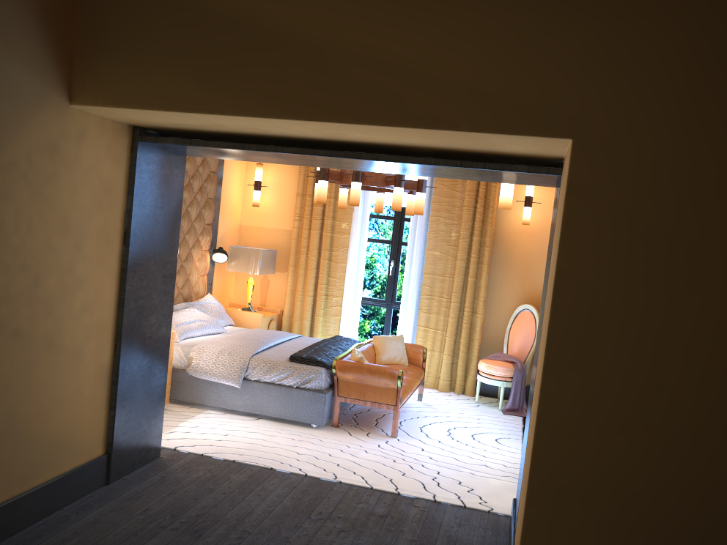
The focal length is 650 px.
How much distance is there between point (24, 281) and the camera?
3.19 m

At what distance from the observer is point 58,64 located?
10.7 feet

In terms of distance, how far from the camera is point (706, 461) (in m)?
2.69

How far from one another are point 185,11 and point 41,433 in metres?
2.29

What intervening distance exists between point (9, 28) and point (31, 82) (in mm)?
251

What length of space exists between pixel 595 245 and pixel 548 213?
483 centimetres

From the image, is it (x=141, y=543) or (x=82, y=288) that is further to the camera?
(x=82, y=288)

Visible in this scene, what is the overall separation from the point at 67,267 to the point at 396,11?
2139 mm

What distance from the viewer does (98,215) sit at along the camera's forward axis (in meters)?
3.68

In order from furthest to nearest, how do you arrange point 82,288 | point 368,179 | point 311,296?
1. point 311,296
2. point 368,179
3. point 82,288

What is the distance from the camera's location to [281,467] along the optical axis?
458 cm

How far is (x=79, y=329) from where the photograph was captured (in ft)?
11.9

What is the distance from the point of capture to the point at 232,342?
19.9 ft

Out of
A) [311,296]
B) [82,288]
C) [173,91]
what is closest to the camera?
[173,91]

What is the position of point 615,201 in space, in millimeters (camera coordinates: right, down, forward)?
(1064, -302, 2747)

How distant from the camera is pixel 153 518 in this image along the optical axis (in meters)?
3.61

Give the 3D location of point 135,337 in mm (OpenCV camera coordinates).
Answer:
(-1439, 409, 4098)

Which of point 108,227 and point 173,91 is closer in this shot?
point 173,91

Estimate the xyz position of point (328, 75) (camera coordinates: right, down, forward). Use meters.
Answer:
(-0.16, -0.91, 3.03)

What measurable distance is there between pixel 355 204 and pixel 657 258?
10.2 ft

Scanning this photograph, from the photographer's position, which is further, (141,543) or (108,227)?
(108,227)

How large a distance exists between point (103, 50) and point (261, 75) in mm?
869

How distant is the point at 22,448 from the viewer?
3294 millimetres
